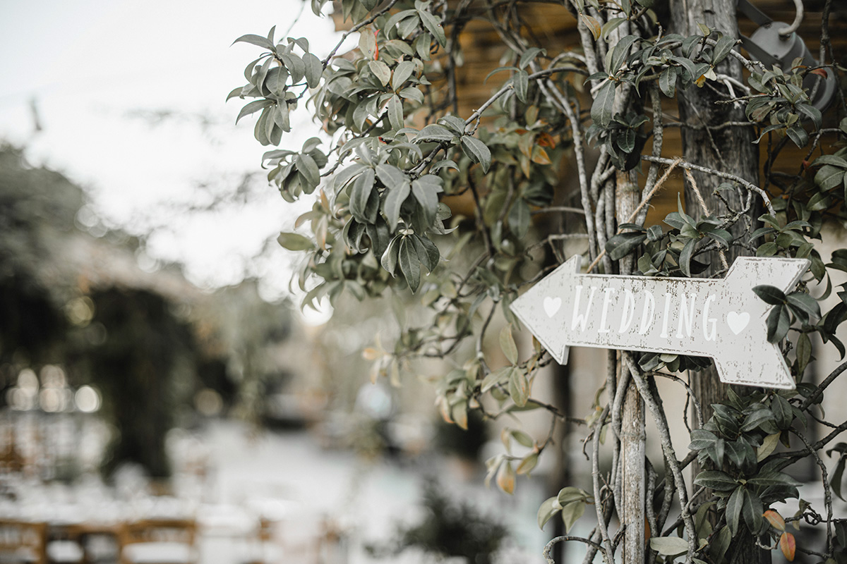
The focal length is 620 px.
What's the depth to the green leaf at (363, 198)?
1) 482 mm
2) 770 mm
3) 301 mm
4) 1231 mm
2
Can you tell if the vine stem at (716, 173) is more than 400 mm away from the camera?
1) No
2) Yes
2
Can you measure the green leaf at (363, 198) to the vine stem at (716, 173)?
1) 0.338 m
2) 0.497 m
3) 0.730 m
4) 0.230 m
2
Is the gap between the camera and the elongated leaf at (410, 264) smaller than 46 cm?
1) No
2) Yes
1
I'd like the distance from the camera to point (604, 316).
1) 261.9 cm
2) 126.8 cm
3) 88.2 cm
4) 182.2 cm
3
